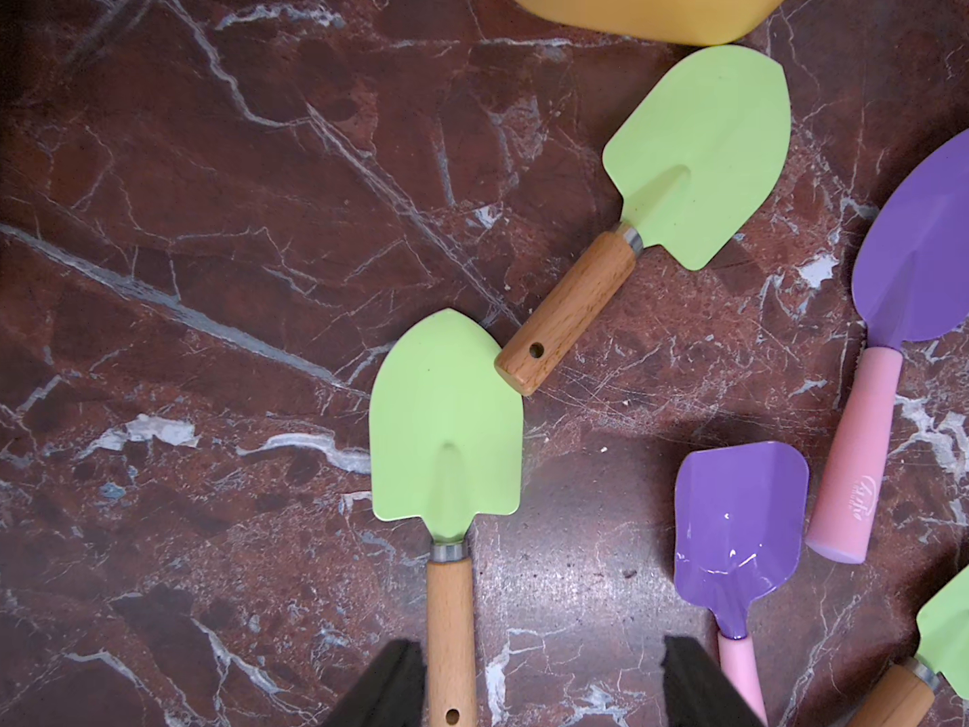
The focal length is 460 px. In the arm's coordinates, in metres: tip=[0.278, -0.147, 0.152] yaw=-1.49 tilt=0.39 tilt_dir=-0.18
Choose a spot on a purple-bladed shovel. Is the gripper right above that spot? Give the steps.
Purple-bladed shovel: at (930, 252)
Going straight down, the gripper lands at: (512, 484)
Error right in the image ≈ 0.216 m
Error up in the image ≈ 0.109 m
Image right, in the arm's axes = (cos(yaw), sin(yaw)) = (cos(-1.49), sin(-1.49)) = (0.081, -0.997)
Image up, in the arm's axes = (-sin(yaw), cos(yaw)) = (0.997, 0.081)
Move = error right * image right + error up * image up = 0.216 * (0.081, -0.997) + 0.109 * (0.997, 0.081) = (0.126, -0.207) m
Goal = tip + move = (0.278, -0.147) + (0.126, -0.207) = (0.404, -0.354) m
Distance to move = sqrt(0.126^2 + (-0.207)^2) = 0.242 m
Lined up (within 0.02 m)? 0.242 >= 0.02, so no
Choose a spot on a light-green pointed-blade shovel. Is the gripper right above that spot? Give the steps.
Light-green pointed-blade shovel: at (446, 410)
Going straight down, the gripper lands at: (512, 484)
Error right in the image ≈ -0.032 m
Error up in the image ≈ 0.035 m
Image right, in the arm's axes = (cos(yaw), sin(yaw)) = (cos(-1.49), sin(-1.49)) = (0.081, -0.997)
Image up, in the arm's axes = (-sin(yaw), cos(yaw)) = (0.997, 0.081)
Move = error right * image right + error up * image up = -0.032 * (0.081, -0.997) + 0.035 * (0.997, 0.081) = (0.032, 0.035) m
Goal = tip + move = (0.278, -0.147) + (0.032, 0.035) = (0.310, -0.112) m
Distance to move = sqrt(0.032^2 + 0.035^2) = 0.047 m
Lined up (within 0.02 m)? 0.047 >= 0.02, so no
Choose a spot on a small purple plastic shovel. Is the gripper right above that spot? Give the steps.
Small purple plastic shovel: at (740, 486)
Going straight down, the gripper lands at: (512, 484)
Error right in the image ≈ 0.112 m
Error up in the image ≈ -0.001 m
Image right, in the arm's axes = (cos(yaw), sin(yaw)) = (cos(-1.49), sin(-1.49)) = (0.081, -0.997)
Image up, in the arm's axes = (-sin(yaw), cos(yaw)) = (0.997, 0.081)
Move = error right * image right + error up * image up = 0.112 * (0.081, -0.997) + (-0.001) * (0.997, 0.081) = (0.008, -0.112) m
Goal = tip + move = (0.278, -0.147) + (0.008, -0.112) = (0.286, -0.259) m
Distance to move = sqrt(0.008^2 + (-0.112)^2) = 0.112 m
Lined up (within 0.02 m)? 0.112 >= 0.02, so no
